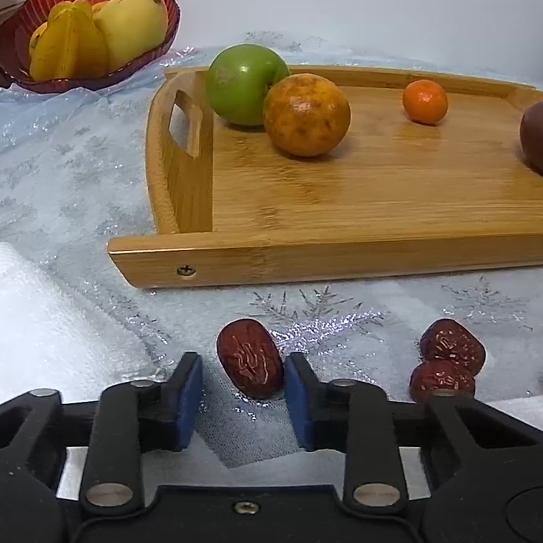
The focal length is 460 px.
- The red date seen at [249, 357] needs to end up where the wooden tray seen at [405, 196] is; how far left/right, up/down and forward/back should it go by the camera's axes?
- Right 8.9 cm; up 6.9 cm; forward 8.6 cm.
- Picture-wise, does getting the green apple to the red date require moving it down or up?
- Down.
- Which way must the wooden tray seen at [405, 196] move to reach the green apple, left or right?
- Left.
